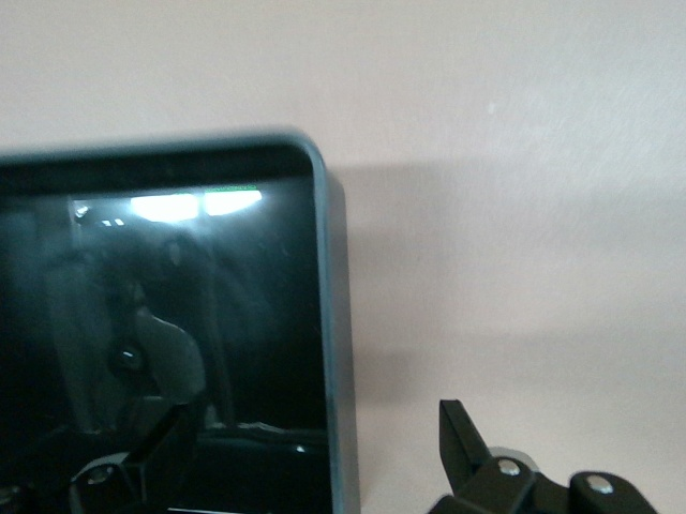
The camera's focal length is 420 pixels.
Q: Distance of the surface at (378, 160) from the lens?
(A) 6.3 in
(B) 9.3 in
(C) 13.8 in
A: (B)
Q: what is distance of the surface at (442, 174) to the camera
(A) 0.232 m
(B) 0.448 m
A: (A)
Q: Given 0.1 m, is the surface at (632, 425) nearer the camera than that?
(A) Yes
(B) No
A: (B)
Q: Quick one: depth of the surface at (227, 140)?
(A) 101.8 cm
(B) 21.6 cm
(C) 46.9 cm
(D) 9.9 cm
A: (B)
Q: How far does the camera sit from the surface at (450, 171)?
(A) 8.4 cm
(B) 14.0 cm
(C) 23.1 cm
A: (C)
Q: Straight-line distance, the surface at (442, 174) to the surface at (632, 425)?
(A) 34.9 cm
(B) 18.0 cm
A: (B)
